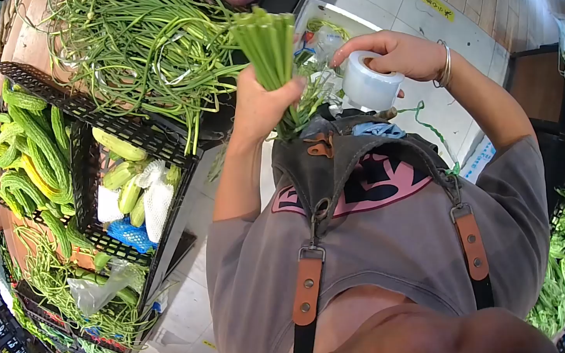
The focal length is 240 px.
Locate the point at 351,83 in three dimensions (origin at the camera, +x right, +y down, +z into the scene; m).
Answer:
(0.081, -0.104, 0.252)

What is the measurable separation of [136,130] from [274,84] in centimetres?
44.1

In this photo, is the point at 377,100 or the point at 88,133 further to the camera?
the point at 88,133

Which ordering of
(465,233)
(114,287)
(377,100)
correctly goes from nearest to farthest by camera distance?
(465,233)
(377,100)
(114,287)

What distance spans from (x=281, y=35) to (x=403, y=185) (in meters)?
0.193

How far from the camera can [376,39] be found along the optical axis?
0.234m

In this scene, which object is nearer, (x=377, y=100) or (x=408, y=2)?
(x=377, y=100)

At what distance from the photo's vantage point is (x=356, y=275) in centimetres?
18.7

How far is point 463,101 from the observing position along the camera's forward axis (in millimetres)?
237

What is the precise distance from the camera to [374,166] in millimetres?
263

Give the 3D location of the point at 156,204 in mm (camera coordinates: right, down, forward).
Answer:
(-329, 79, 568)

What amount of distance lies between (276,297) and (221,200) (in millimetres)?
186

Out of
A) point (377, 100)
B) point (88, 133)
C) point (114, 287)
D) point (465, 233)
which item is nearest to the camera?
point (465, 233)

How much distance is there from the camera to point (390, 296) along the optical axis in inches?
6.59

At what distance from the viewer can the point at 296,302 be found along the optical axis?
0.195 meters

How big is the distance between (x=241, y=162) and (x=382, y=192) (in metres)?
0.175

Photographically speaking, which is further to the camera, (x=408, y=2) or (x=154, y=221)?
(x=408, y=2)

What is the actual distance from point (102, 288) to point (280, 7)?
1.365 meters

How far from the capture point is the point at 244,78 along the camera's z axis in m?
0.251

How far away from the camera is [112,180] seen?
512 millimetres

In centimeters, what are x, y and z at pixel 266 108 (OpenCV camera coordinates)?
(-1.7, -7.4, 25.2)

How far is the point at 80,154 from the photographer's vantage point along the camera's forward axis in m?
0.479

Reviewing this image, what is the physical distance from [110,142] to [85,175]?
0.660 feet
